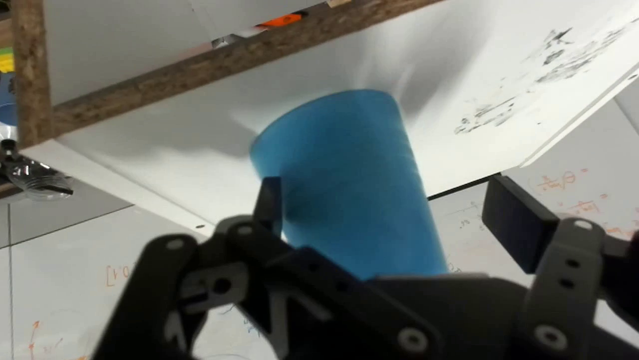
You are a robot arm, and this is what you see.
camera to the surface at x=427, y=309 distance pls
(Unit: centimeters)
Looks like 8.6 cm.
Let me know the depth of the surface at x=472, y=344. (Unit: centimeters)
7.7 cm or so.
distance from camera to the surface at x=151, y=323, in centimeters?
7.9 cm or so.
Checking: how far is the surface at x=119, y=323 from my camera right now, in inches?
3.1 in, roughly.
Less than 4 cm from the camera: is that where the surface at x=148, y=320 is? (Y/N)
N.
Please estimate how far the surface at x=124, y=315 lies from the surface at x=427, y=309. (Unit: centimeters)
Just about 6.9 cm.
